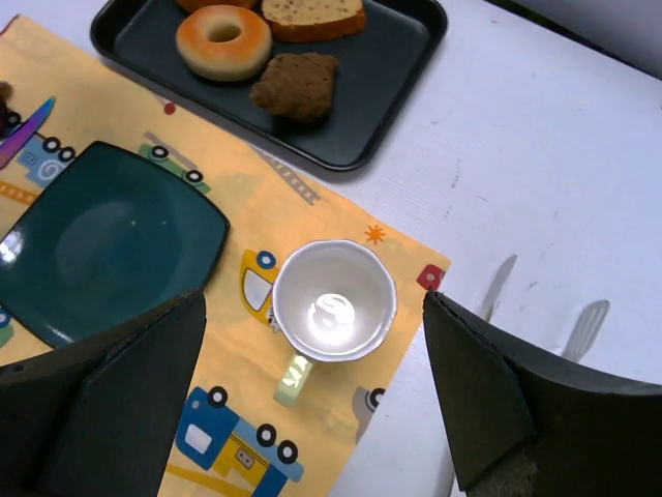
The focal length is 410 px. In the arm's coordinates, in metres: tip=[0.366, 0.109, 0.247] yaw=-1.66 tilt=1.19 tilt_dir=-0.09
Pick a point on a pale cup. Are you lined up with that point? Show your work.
Pale cup: at (333, 300)
Where the gripper would land if lowered straight down: (319, 337)
Error right in the picture ~ 0.009 m
Error up in the picture ~ 0.025 m
Picture right, in the arm's axes = (cos(yaw), sin(yaw)) = (cos(-1.66), sin(-1.66)) = (-0.089, -0.996)
Picture up, in the arm's axes = (-sin(yaw), cos(yaw)) = (0.996, -0.089)
Move = error right * picture right + error up * picture up = 0.009 * (-0.089, -0.996) + 0.025 * (0.996, -0.089) = (0.024, -0.011) m
Goal = tip + move = (0.366, 0.109) + (0.024, -0.011) = (0.390, 0.098) m
Length of the move = sqrt(0.024**2 + (-0.011)**2) = 0.026 m
Lined up (within 0.02 m)? 0.026 >= 0.02, so no
